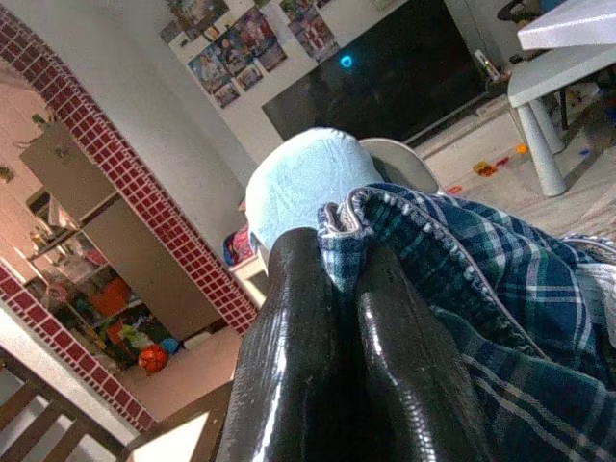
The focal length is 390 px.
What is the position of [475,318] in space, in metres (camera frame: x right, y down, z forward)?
(0.041, 0.022, 0.096)

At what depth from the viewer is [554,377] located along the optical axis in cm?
7.8

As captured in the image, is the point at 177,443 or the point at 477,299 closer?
the point at 477,299

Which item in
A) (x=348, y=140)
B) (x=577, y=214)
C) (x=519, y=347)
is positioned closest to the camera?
(x=519, y=347)

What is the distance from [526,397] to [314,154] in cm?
75.8

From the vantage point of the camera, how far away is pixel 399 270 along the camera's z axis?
0.078 metres

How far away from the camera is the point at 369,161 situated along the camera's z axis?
2.642ft

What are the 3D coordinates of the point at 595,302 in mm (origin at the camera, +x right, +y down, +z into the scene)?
(79, 21, 107)

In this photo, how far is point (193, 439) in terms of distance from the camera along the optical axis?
84.8 cm

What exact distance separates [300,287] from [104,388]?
4.332 feet

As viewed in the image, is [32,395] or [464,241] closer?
[464,241]

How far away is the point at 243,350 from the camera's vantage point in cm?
6.4

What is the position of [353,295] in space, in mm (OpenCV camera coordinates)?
(8, 13, 73)

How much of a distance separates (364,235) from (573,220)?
1623mm

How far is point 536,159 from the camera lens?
1.547 metres

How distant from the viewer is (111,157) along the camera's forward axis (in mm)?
1846

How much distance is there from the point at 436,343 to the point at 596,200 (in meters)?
1.707

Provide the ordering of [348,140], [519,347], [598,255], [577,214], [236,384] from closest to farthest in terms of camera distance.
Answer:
1. [236,384]
2. [519,347]
3. [598,255]
4. [348,140]
5. [577,214]

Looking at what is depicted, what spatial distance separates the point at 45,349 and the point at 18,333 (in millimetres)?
80

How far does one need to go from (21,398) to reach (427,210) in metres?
1.190

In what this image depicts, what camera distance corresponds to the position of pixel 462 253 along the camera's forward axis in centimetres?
9.7

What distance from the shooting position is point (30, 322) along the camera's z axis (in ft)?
3.548

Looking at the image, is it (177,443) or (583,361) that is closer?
(583,361)
